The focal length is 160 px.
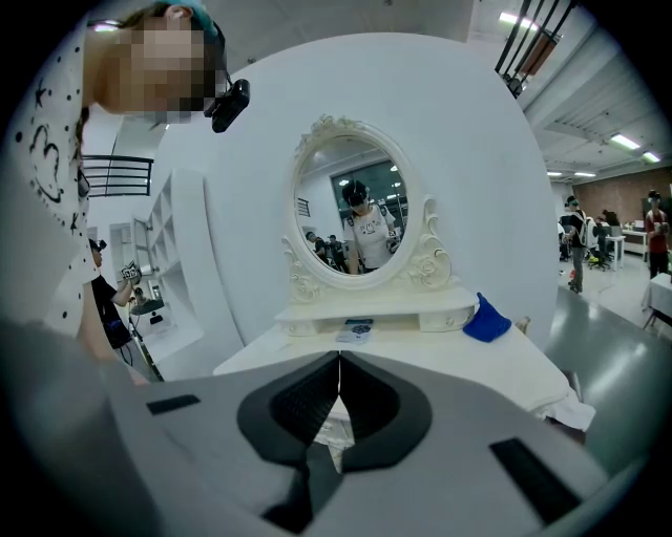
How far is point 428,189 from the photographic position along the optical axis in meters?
0.46

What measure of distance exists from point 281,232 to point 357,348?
1.940 feet

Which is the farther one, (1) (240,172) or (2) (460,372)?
(1) (240,172)

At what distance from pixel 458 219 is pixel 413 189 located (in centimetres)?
18.8

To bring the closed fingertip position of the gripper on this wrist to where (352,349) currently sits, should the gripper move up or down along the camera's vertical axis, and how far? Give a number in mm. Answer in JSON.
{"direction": "down", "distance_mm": 196}

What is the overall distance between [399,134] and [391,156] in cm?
10.1

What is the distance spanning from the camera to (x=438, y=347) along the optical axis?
370 millimetres

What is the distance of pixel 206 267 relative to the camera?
899 mm

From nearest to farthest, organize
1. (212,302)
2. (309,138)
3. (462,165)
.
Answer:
(462,165)
(309,138)
(212,302)

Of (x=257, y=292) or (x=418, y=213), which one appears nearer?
(x=418, y=213)

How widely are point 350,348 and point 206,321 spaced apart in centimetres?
98.0

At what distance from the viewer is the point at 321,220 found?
2.102 ft

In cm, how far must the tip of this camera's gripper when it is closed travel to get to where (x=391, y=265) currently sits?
50.1

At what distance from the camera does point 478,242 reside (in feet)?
1.46

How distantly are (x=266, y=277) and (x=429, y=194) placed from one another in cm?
83.6

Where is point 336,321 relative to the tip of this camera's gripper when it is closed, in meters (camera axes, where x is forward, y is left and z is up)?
(0.541, -0.002, -0.160)

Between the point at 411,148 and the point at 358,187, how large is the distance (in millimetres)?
242

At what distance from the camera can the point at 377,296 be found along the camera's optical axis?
22.97 inches

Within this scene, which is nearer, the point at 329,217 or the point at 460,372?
the point at 460,372

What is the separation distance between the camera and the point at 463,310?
15.19 inches

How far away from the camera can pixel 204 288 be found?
868 mm

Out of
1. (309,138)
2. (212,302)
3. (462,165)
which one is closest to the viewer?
(462,165)

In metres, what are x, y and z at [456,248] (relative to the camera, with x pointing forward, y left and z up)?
(0.470, -0.408, 0.079)

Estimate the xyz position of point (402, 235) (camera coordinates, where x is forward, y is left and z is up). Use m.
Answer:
(0.541, -0.234, 0.128)

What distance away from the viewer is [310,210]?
2.122 ft

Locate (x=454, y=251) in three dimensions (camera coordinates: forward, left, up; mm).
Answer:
(473, -401, 68)

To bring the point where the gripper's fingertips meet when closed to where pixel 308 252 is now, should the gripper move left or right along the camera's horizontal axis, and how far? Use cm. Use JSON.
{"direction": "left", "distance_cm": 11.8}
